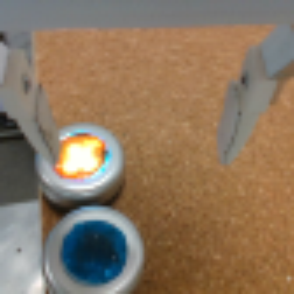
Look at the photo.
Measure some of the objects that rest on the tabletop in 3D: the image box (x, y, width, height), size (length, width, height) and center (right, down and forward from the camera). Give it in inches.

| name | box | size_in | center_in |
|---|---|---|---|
| round silver metal container | [35, 122, 87, 84] | [2.5, 2.4, 1.6] | [-2.0, 0.8, 11.6] |

